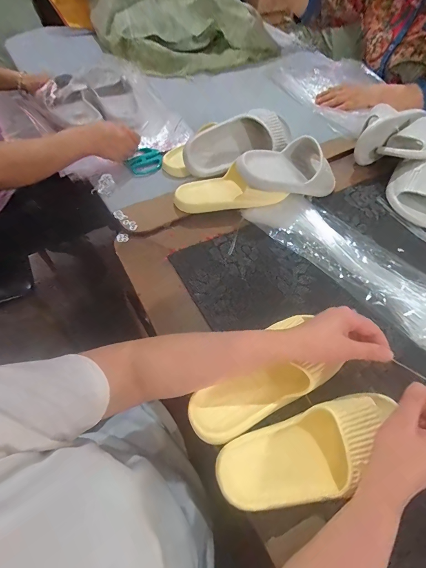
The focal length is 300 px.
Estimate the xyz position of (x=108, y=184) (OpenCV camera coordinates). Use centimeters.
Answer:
(-21.0, -20.1, 60.6)

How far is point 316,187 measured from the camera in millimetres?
615

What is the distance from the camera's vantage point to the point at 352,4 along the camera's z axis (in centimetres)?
100.6

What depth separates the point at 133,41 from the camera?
85.2cm

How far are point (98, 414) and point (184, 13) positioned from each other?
3.762 ft

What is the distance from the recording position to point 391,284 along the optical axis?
51.2cm

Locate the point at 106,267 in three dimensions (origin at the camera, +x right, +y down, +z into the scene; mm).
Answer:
(-462, -72, 1310)

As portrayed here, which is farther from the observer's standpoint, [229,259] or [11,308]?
[11,308]

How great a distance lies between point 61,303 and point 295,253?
1.08 m

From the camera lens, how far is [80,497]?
0.24m

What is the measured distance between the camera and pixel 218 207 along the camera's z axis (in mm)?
595

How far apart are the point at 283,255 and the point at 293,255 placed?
0.76 inches

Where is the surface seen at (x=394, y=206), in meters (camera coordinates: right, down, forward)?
(0.392, -0.167, 0.651)

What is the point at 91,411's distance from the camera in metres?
0.32

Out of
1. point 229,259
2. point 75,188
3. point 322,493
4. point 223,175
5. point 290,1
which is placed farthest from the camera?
point 290,1

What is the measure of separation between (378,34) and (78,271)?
1364mm

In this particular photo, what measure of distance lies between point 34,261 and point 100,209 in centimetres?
49.7

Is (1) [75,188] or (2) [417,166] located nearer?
(2) [417,166]

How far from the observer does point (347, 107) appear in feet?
2.78

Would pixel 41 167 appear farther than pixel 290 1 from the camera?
No

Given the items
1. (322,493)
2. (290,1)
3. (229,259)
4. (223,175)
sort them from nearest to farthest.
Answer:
(322,493) → (229,259) → (223,175) → (290,1)

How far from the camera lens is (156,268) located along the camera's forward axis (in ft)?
1.75

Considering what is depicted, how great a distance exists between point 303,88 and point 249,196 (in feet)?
1.78
